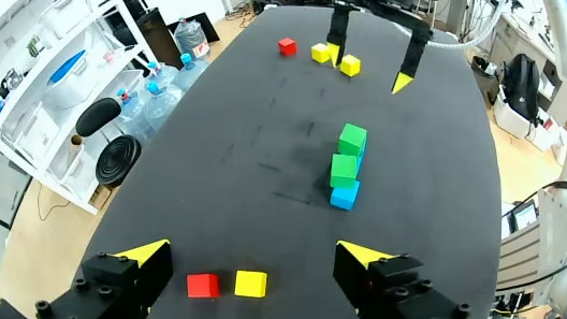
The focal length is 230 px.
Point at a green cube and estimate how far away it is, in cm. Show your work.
Position in the image: (343, 172)
Edge pixels: (342, 187), (345, 154)
Size in the image = √((345 − 342)² + (187 − 154)²) = 33 px
True size ≈ 3.8 cm
Distance = focal length × true size / size in the image = 230 × 3.8 / 33 = 26.5 cm
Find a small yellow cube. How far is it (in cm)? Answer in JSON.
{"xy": [350, 66], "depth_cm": 38.4}
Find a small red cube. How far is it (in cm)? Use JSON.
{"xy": [204, 285], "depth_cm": 23.8}
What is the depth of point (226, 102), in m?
0.444
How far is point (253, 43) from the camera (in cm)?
55.8
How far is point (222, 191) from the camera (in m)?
0.336
